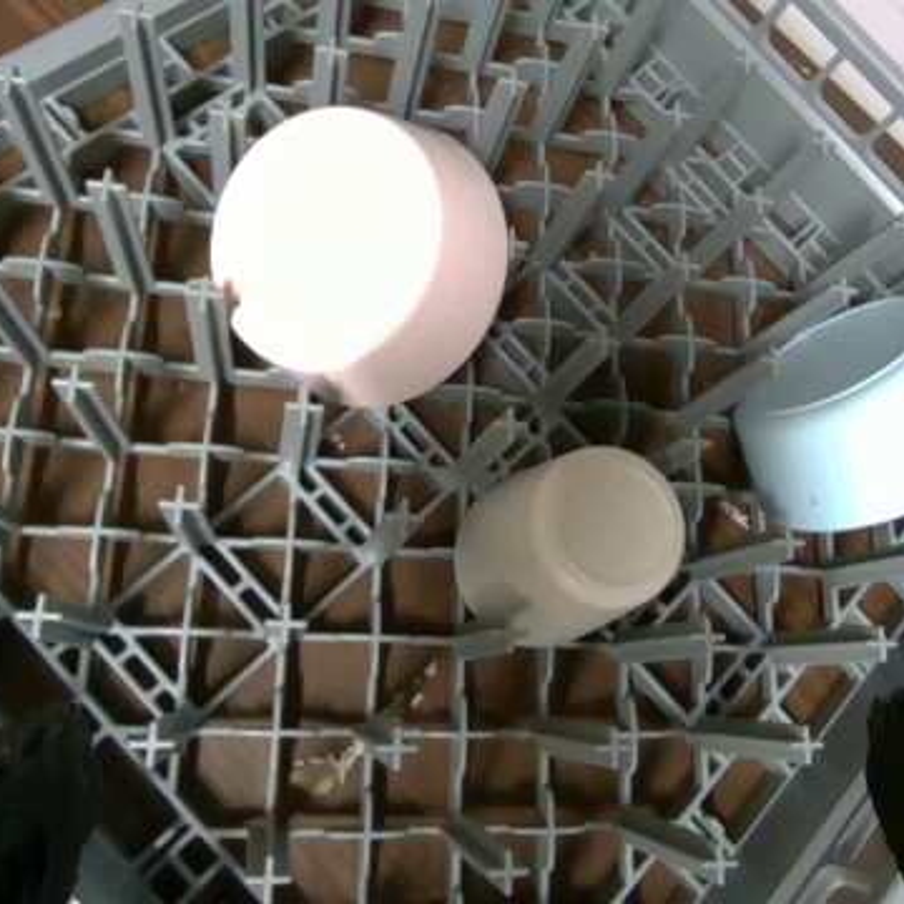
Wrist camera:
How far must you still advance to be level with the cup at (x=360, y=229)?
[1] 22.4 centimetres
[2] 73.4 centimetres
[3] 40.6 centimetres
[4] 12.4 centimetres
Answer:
1
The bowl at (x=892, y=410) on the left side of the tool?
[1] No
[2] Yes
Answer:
1
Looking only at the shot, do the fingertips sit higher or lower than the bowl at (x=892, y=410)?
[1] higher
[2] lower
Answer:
2
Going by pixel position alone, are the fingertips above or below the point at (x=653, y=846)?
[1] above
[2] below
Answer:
1
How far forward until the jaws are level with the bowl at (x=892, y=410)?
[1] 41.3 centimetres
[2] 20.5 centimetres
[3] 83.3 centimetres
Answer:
2
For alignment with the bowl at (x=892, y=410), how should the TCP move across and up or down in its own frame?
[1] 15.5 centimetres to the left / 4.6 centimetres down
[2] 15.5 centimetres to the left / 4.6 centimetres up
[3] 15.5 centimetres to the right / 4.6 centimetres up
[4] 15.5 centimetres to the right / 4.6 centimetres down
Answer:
4
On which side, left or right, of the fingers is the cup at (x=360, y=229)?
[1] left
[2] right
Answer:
1
